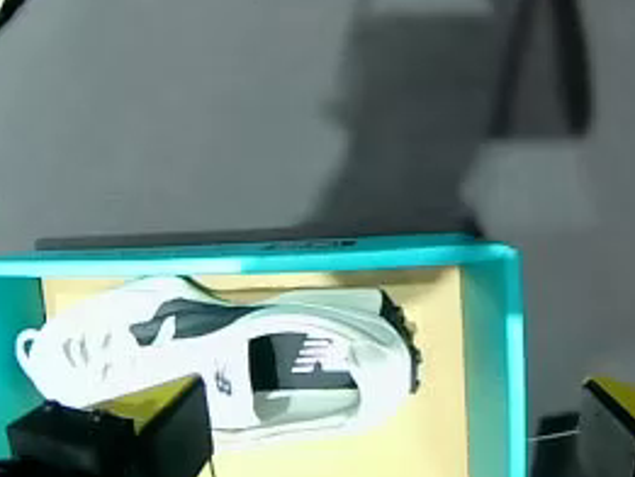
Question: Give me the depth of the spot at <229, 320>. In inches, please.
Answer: Around 12.4 inches.

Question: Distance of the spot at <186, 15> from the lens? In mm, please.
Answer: 393 millimetres.

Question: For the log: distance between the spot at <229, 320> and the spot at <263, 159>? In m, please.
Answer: Around 0.134 metres.

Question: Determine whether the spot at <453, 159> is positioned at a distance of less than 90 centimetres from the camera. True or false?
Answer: true

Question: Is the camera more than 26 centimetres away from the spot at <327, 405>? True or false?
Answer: true

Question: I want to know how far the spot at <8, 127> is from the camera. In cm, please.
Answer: Estimated at 41.8 centimetres.

